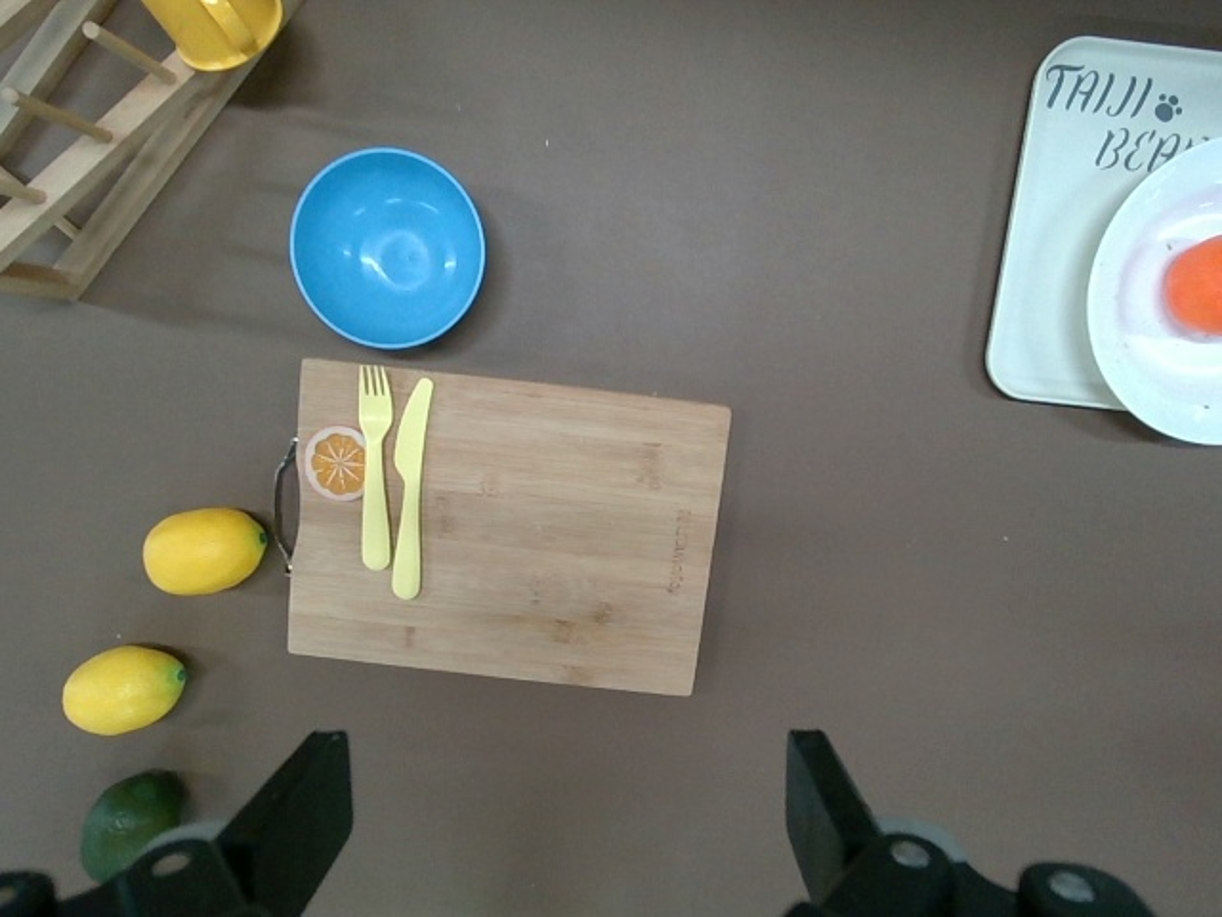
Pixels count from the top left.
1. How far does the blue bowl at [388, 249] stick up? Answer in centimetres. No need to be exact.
5
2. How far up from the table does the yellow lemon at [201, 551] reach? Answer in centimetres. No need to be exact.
6
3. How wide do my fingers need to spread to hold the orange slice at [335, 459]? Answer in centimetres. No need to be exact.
5
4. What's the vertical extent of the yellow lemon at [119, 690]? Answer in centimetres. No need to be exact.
6
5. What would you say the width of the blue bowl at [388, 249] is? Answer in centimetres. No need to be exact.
13
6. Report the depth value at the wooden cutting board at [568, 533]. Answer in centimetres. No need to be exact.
58
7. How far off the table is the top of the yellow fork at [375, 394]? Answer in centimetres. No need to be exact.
2
